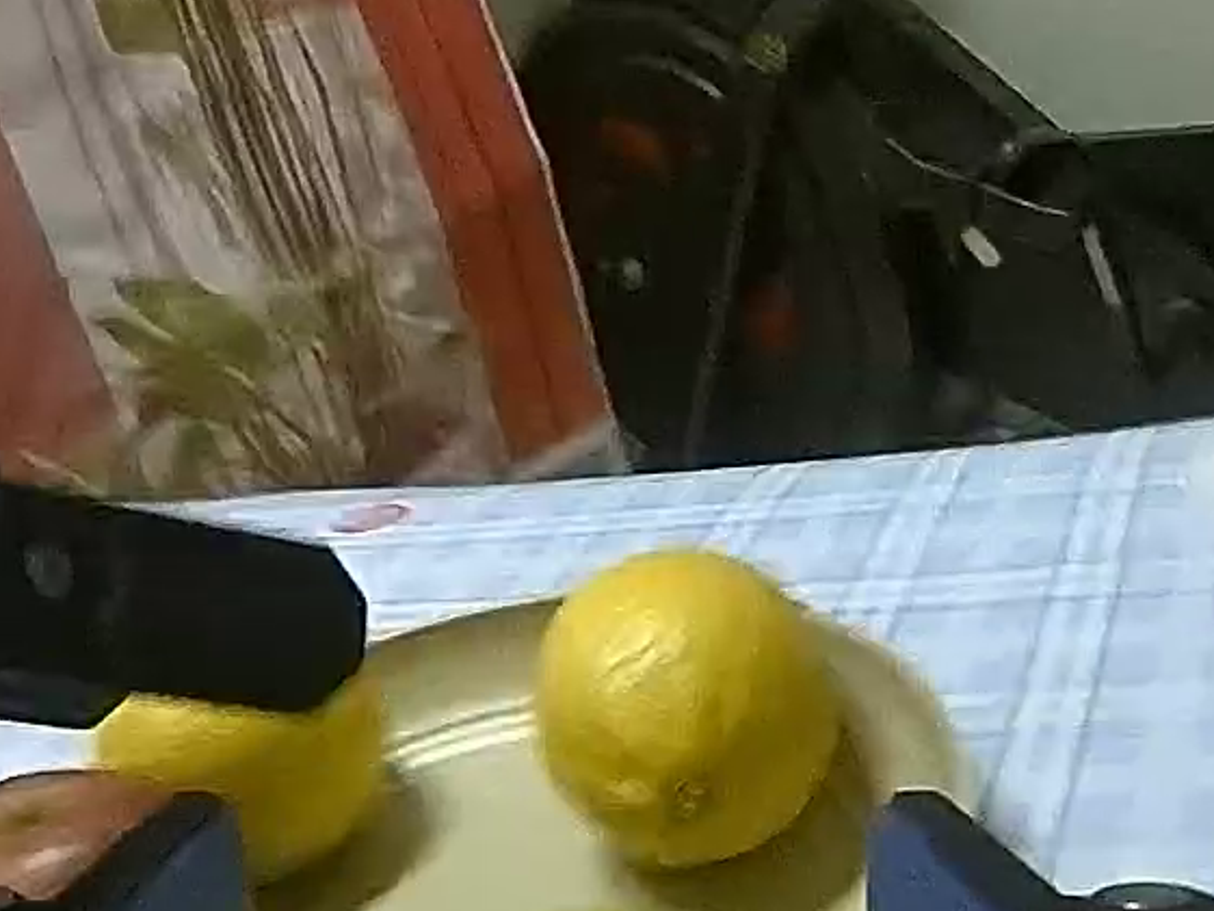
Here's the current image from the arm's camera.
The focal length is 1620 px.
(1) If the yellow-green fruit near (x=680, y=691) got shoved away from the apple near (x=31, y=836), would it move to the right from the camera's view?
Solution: yes
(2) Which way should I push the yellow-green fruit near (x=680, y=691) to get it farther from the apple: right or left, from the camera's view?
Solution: right
